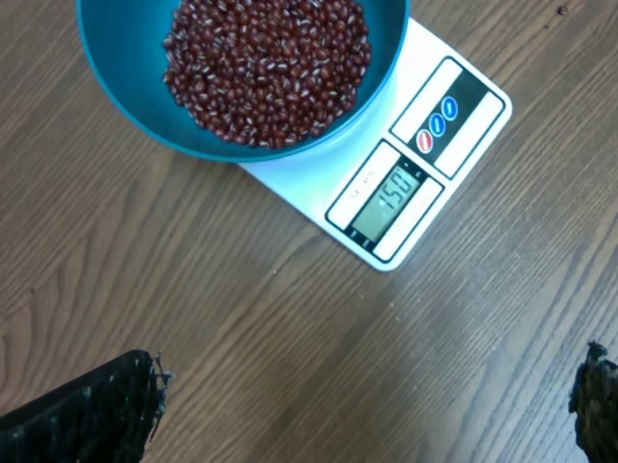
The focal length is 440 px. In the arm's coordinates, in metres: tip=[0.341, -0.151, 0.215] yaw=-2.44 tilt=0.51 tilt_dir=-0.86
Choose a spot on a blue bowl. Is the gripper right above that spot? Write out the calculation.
Blue bowl: pixel (125, 6)
Where the gripper would land: (372, 285)
Gap right in the picture ≈ -0.140 m
Gap up in the picture ≈ 0.163 m
Picture right, in the arm's axes = (cos(yaw), sin(yaw)) = (cos(-2.44), sin(-2.44)) = (-0.764, -0.645)
Picture up, in the arm's axes = (-sin(yaw), cos(yaw)) = (0.645, -0.764)
Move = gap right × picture right + gap up × picture up = -0.140 × (-0.764, -0.645) + 0.163 × (0.645, -0.764) = (0.212, -0.034) m
Target = tip + move = (0.341, -0.151) + (0.212, -0.034) = (0.553, -0.185) m
Distance to move = √(0.212² + (-0.034)²) = 0.215 m
Lined up (within 0.02 m)? 0.215 ≥ 0.02, so no
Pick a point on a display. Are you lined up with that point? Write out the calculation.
Display: pixel (392, 195)
Where the gripper would land: (372, 285)
Gap right in the picture ≈ 0.014 m
Gap up in the picture ≈ 0.063 m
Picture right, in the arm's axes = (cos(yaw), sin(yaw)) = (cos(-2.44), sin(-2.44)) = (-0.764, -0.645)
Picture up, in the arm's axes = (-sin(yaw), cos(yaw)) = (0.645, -0.764)
Move = gap right × picture right + gap up × picture up = 0.014 × (-0.764, -0.645) + 0.063 × (0.645, -0.764) = (0.030, -0.057) m
Target = tip + move = (0.341, -0.151) + (0.030, -0.057) = (0.371, -0.208) m
Distance to move = √(0.030² + (-0.057)²) = 0.064 m
Lined up (within 0.02 m)? 0.064 ≥ 0.02, so no
